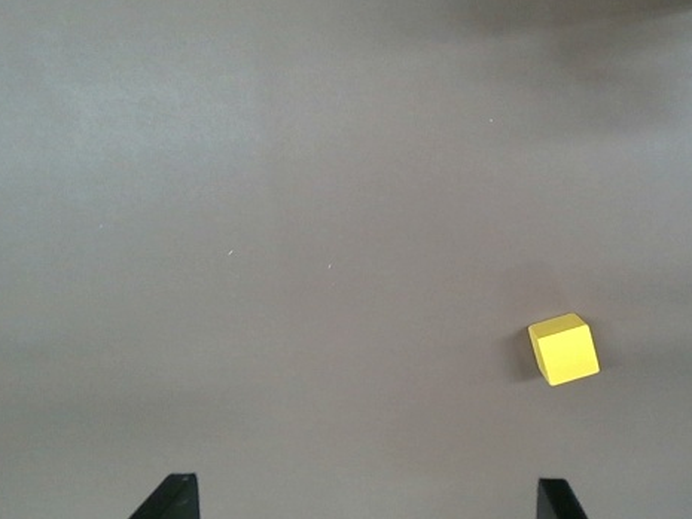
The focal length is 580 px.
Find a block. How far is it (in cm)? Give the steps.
Pixel: (563, 351)
Opposite edges: (555, 317), (573, 379)
Span in the image = √((573 − 555)² + (379 − 317)²) = 65 px
Physical span ≈ 6.5 cm
Depth = focal length × physical span ÷ span in the image = 580 × 6.5 ÷ 65 = 58.0 cm
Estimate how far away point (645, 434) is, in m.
0.612
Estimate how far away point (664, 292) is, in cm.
58.1
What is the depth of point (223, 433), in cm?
61.5
